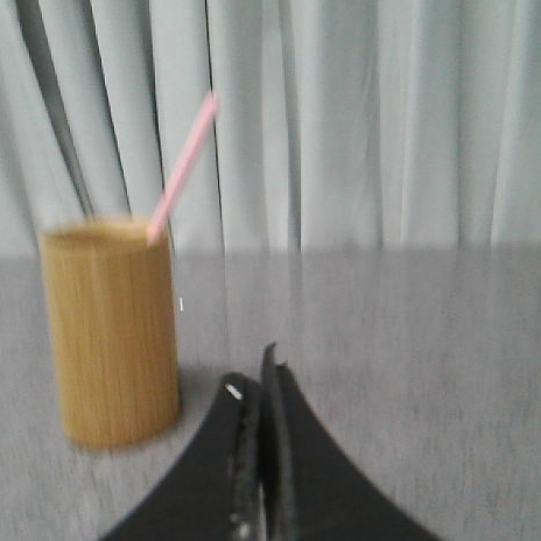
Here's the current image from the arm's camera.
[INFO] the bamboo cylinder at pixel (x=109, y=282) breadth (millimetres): 77
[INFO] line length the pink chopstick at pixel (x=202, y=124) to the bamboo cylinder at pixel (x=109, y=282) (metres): 0.109
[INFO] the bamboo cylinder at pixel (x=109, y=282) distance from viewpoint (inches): 13.5
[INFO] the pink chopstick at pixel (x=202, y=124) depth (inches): 13.4
